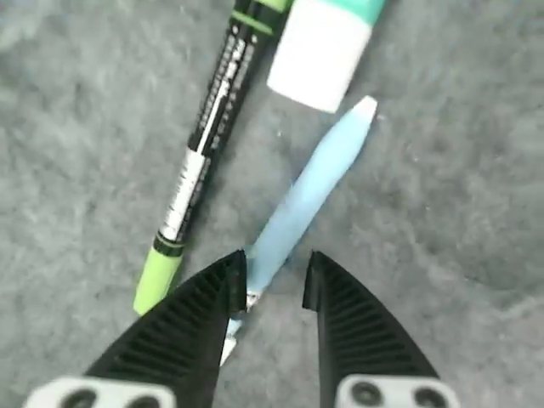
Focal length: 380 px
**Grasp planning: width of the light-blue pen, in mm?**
11

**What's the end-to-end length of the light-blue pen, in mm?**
72

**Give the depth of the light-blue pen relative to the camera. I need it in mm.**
118

